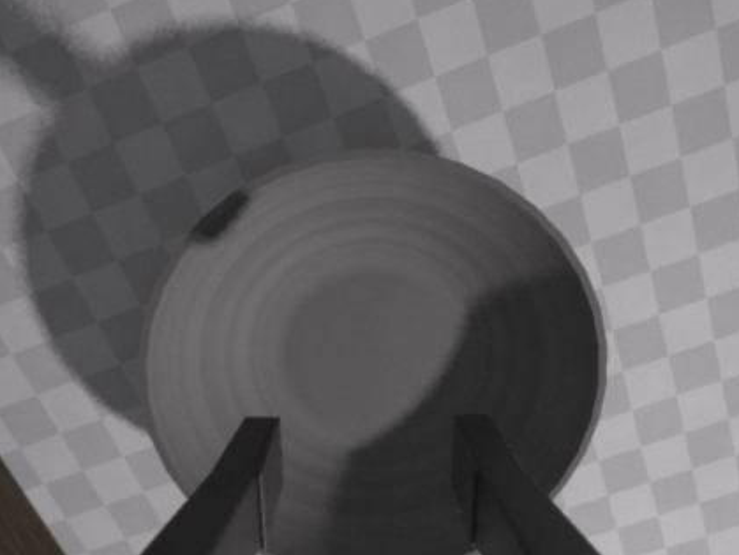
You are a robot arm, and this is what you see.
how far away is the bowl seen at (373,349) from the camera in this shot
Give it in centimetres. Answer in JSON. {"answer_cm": 24.1}
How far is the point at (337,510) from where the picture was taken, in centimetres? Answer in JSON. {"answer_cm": 24.2}
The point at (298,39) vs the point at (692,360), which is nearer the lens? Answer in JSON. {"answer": "point at (298,39)"}
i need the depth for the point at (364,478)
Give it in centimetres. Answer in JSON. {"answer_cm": 24.9}
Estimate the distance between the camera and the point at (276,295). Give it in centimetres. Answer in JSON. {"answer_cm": 23.3}
